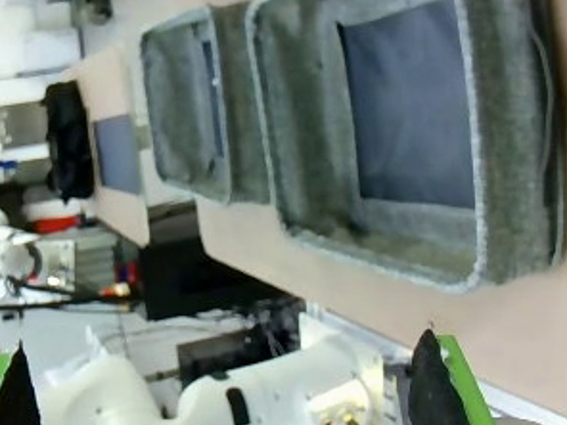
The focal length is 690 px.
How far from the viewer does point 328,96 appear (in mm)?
652

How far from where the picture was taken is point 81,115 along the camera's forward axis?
7.638 ft

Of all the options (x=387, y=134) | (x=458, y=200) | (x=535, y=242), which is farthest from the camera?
(x=387, y=134)

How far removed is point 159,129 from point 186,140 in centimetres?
4.2

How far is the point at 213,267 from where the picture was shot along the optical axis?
2.043 m

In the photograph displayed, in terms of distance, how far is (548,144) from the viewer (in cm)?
41.7

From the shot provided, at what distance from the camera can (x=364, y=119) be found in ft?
2.046

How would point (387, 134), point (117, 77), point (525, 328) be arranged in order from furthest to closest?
point (117, 77), point (387, 134), point (525, 328)

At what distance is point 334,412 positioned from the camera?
96.4 cm

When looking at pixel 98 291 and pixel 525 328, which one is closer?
pixel 525 328

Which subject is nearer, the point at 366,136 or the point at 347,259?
the point at 347,259

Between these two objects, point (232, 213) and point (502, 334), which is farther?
point (232, 213)

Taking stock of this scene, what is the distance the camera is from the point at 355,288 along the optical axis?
0.702m

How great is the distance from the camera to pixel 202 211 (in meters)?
1.091

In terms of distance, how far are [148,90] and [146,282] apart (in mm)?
1076

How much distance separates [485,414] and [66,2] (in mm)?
5098

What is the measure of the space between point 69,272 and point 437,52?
6.240 feet

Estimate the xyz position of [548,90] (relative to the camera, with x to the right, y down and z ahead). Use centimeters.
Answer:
(16.6, -7.2, 41.3)

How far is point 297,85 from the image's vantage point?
64.7 cm

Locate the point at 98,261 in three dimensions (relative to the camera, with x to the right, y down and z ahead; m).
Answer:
(-0.599, 0.163, 2.246)

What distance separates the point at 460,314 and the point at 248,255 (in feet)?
1.454

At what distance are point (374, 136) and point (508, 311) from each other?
19.8 centimetres

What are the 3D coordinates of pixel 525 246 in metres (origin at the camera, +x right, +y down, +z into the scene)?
(0.152, 0.022, 0.423)
